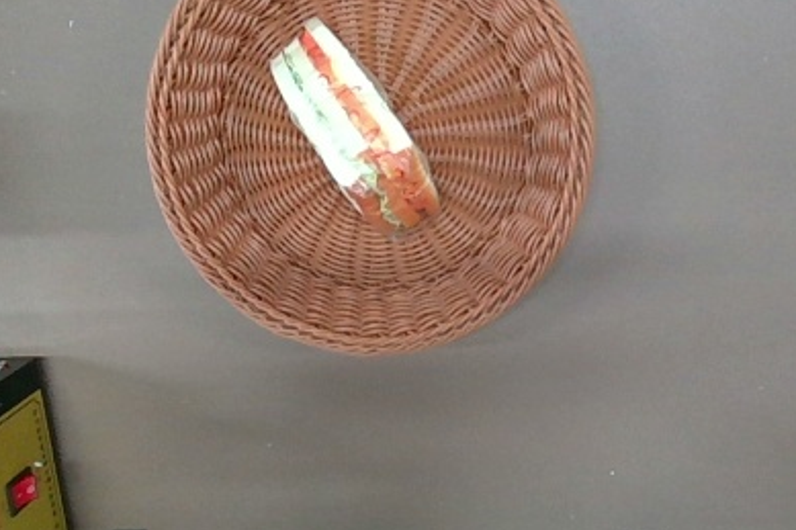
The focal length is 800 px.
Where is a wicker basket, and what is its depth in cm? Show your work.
Position in the image: (488, 97)
Endpoints: (148, 126), (592, 126)
Apparent span = 592 - 148 = 444 px
Physical span ≈ 29.0 cm
Depth = focal length × physical span / apparent span = 800 × 29.0 / 444 = 52.3 cm
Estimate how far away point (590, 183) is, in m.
0.577
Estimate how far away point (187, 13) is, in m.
0.500
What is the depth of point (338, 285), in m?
0.585
